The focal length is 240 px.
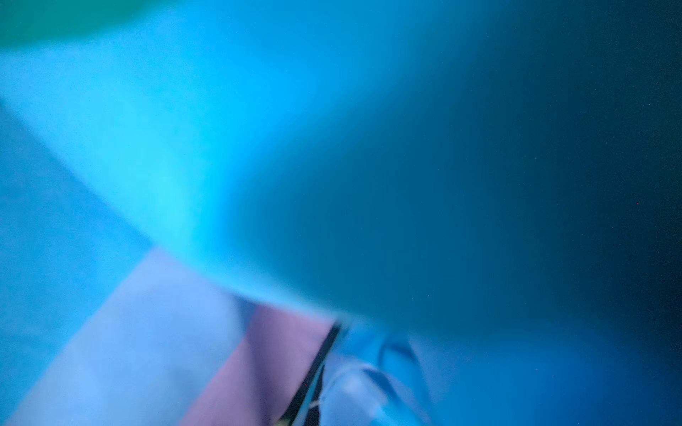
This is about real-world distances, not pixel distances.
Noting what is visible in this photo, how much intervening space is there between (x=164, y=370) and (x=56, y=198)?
41 mm

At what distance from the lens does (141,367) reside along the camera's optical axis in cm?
5.5

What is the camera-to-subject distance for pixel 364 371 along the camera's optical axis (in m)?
0.063

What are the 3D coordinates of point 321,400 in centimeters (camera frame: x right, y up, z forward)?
(-0.4, -4.3, 6.6)

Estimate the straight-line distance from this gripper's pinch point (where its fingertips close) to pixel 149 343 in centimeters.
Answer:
6.4

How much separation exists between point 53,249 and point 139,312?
0.81 inches

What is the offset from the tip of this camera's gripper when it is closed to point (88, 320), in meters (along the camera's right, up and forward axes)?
(-0.054, 0.034, -0.041)

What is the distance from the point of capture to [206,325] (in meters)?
0.061

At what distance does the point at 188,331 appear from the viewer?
59 millimetres

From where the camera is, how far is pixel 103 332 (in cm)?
5.4

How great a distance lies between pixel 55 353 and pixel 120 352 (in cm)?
1.2

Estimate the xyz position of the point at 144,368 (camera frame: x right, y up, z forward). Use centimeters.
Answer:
(-4.5, -2.9, 5.6)

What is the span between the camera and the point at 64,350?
5.2 centimetres

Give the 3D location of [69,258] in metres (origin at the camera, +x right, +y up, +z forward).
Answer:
(-0.057, -0.004, 0.051)

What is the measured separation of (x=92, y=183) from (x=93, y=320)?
28 mm

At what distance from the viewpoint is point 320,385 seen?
0.227 ft

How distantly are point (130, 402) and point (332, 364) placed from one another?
0.048 m

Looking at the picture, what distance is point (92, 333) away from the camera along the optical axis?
2.08 inches

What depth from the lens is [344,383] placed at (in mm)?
64
